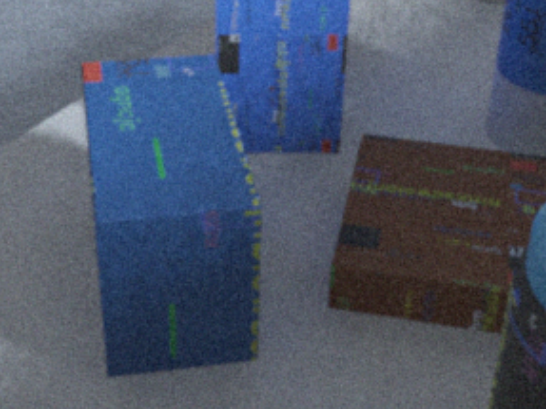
Operator: Tell me how far into the scene the surface at (333, 187) sits, measured from the camera.
A. 537 millimetres B. 258 millimetres C. 774 millimetres D. 372 millimetres
Robot: A.
Operator: Checking: how far is the surface at (505, 223) from my camera right now?
A. 477 millimetres B. 930 millimetres
Robot: A.
Operator: Depth comparison between the surface at (128, 69) and the box at (172, 215): which is farther?
A. the box at (172, 215) B. the surface at (128, 69)
Robot: B.
Operator: How far is the surface at (328, 99) from me, looking through this camera?
A. 329 millimetres B. 200 millimetres C. 540 millimetres D. 889 millimetres
Robot: C.
Operator: please estimate depth for the surface at (299, 18)
A. 2098 millimetres B. 513 millimetres C. 1038 millimetres
Robot: B.
Operator: What's the z-distance of the surface at (227, 215) from the camera?
A. 997 millimetres B. 626 millimetres C. 1587 millimetres D. 393 millimetres
Robot: D.
